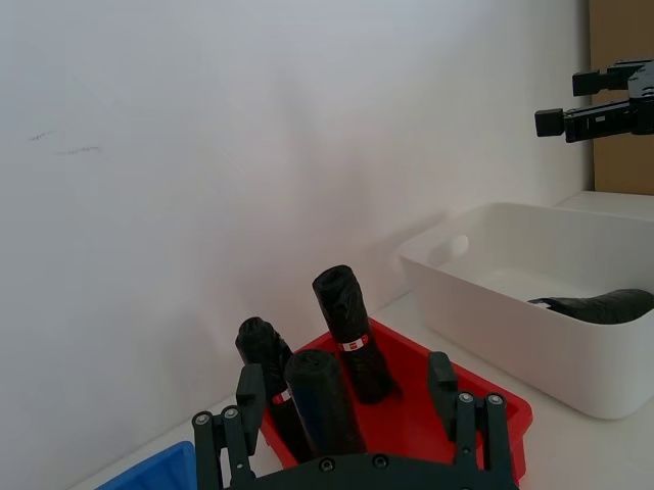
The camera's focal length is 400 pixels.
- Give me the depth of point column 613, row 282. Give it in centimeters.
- 48.6 cm
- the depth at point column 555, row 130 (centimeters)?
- 29.1 cm
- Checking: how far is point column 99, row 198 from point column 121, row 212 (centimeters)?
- 2.6 cm
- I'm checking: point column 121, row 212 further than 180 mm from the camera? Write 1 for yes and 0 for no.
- 1
